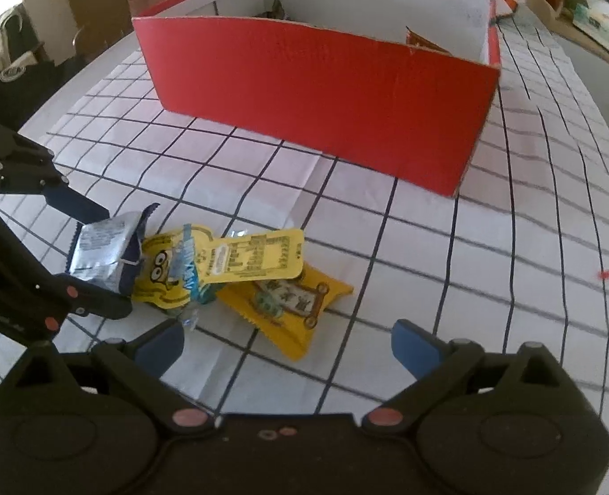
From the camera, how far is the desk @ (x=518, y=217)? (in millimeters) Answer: 205mm.
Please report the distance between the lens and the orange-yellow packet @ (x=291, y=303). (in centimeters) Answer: 15.7cm.
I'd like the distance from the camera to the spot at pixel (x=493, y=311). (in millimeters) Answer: 171mm.
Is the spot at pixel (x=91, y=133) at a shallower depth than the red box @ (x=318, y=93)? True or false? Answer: False.
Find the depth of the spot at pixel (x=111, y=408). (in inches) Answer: 2.0in.
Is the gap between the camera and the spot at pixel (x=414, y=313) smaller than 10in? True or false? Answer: True.
